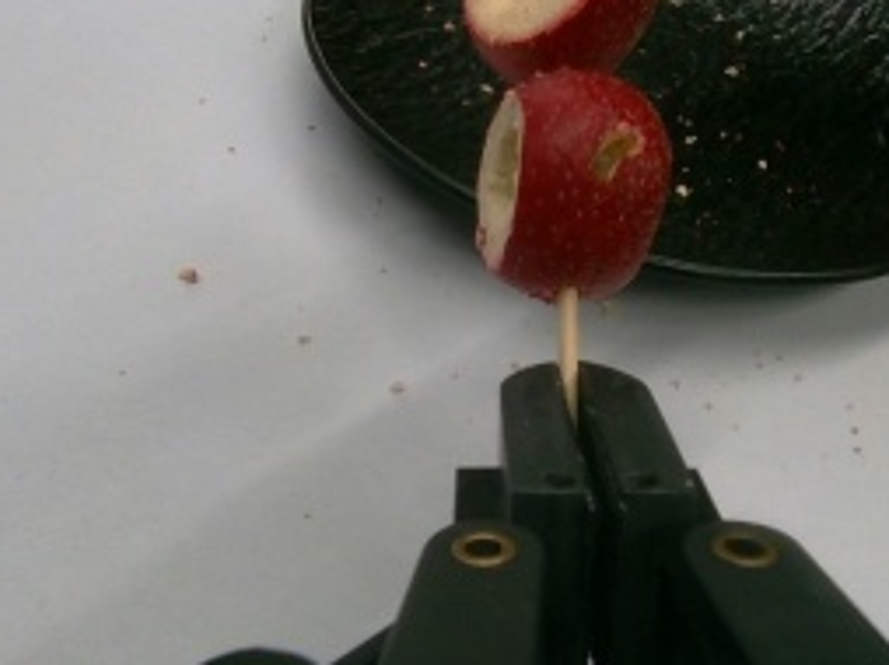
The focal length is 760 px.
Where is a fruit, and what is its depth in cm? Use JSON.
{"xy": [575, 155], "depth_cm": 8.0}
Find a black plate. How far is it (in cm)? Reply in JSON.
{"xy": [827, 110], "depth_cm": 23.7}
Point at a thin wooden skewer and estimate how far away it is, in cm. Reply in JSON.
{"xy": [572, 400], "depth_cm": 9.3}
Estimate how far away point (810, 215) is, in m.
0.197
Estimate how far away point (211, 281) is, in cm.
17.4
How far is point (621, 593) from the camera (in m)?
0.074
